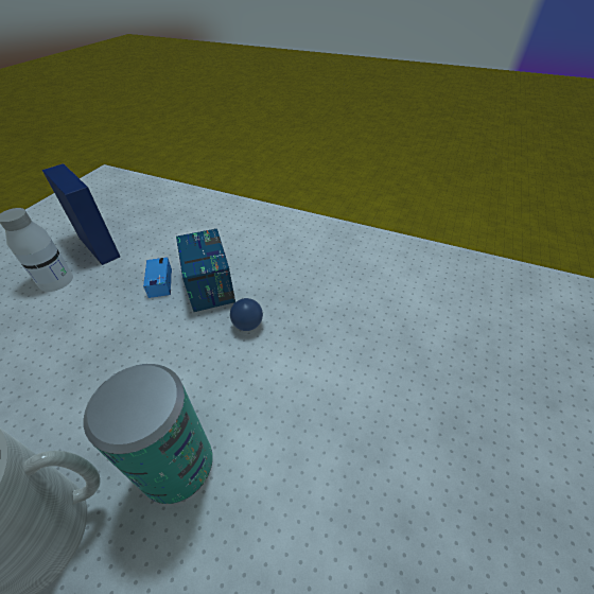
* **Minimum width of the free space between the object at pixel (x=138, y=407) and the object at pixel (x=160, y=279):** 196 mm
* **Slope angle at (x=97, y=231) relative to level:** 90°
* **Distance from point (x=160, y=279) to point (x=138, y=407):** 262 mm
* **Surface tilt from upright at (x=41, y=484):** 0°
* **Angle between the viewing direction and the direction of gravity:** 44°
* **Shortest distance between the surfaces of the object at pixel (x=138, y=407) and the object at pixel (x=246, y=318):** 122 mm
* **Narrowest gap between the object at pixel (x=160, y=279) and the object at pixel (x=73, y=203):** 65 mm
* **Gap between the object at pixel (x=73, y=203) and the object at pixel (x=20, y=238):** 38 mm
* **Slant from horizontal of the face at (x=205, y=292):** 90°
